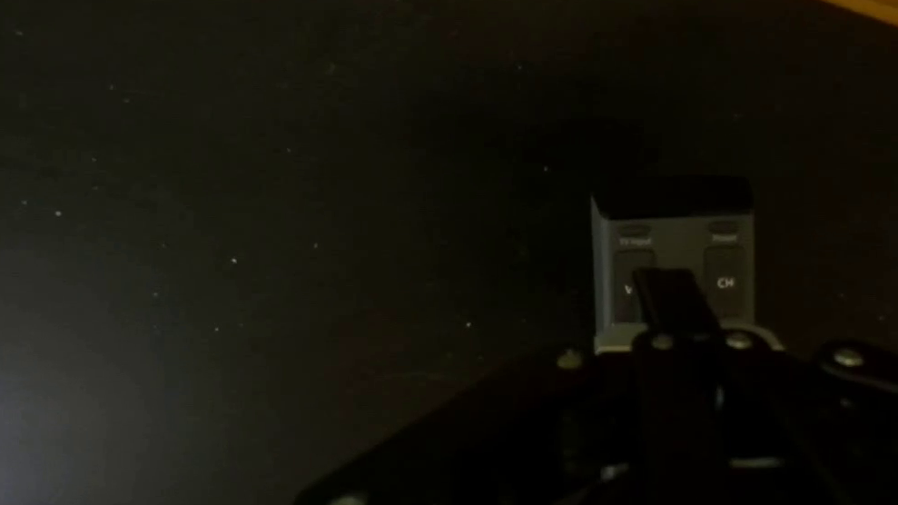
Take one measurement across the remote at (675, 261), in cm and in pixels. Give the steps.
Real size ≈ 4.7 cm
Edge pixels: (593, 265), (753, 259)
Size in pixels = √((753 - 593)² + (265 - 259)²) = 160 px
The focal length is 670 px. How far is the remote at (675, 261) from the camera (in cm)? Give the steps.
Distance from the camera = focal length · real size / size in pixels = 670 · 4.7 / 160 = 19.7 cm
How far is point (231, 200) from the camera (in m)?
0.199
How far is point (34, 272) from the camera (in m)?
0.200
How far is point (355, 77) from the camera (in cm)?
19.4
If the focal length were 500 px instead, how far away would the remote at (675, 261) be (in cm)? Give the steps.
Distance from the camera = focal length · real size / size in pixels = 500 · 4.7 / 160 = 14.7 cm
